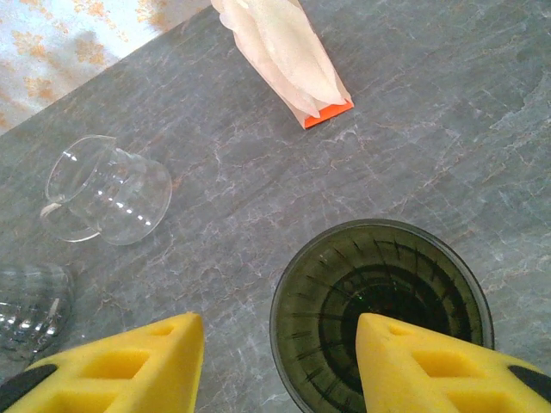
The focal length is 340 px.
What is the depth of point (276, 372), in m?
0.254
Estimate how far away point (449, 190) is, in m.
0.254
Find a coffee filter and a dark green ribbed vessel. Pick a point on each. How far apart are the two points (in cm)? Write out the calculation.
Coffee filter: pixel (288, 52), depth ≈ 28.9 cm
Dark green ribbed vessel: pixel (405, 259), depth ≈ 18.5 cm
Difference across the image ≈ 17.3 cm
Depth difference = 28.9 - 18.5 = 10.4 cm
Distance = sqrt(difference across the image^2 + depth difference^2) = sqrt(17.3^2 + 10.4^2) = 20.2 cm
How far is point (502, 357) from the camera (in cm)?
6.7
